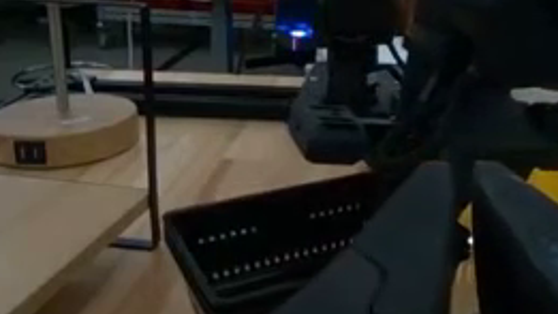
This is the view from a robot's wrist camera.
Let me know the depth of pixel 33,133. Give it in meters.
Looks like 0.69 m.
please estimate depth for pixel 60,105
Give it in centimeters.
About 74 cm.
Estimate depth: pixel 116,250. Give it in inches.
I'd estimate 22 in.
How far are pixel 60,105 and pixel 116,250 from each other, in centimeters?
Estimated: 25 cm.
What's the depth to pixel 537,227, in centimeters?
The camera is 8 cm from pixel 537,227.
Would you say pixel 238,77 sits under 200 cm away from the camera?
yep
